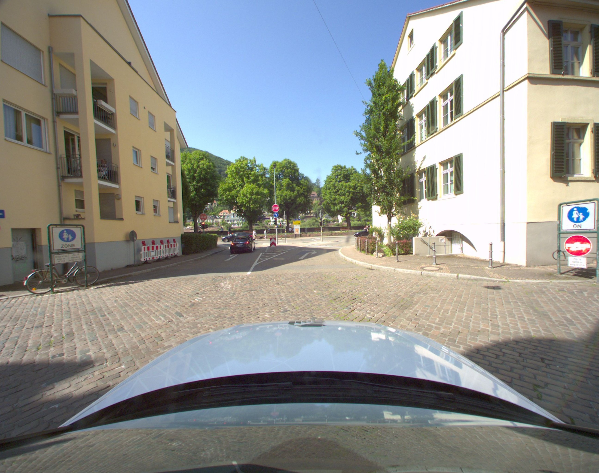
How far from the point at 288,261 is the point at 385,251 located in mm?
5610

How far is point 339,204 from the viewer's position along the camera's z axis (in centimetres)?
4766

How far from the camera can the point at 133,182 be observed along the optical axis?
1261 centimetres

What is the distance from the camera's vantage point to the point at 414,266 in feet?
28.5

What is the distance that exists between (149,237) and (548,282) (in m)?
18.1

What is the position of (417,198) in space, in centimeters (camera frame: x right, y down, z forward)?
(709, -225, 1394)

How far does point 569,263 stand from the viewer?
6519 millimetres

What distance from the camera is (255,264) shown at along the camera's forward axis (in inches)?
458

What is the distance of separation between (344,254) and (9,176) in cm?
1499

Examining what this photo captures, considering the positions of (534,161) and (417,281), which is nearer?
(417,281)

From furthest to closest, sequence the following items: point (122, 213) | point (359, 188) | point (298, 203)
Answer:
point (359, 188)
point (298, 203)
point (122, 213)

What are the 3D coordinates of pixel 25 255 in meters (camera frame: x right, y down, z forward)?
(-10.84, 0.76, 8.72)

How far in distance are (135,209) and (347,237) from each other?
30.3m

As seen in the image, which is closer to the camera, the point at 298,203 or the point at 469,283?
the point at 469,283

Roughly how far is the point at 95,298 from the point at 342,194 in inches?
1795

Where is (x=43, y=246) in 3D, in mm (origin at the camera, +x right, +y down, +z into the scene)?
(-10671, 472, 9181)

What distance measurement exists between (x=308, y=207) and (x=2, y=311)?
45248 millimetres

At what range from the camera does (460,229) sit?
10.6 metres

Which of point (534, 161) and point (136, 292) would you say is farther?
point (534, 161)

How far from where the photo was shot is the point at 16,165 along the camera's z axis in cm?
831

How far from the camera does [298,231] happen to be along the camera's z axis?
43246 mm

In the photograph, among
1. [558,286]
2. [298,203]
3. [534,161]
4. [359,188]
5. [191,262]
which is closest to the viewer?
[558,286]

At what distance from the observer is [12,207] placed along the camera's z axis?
26.5 feet
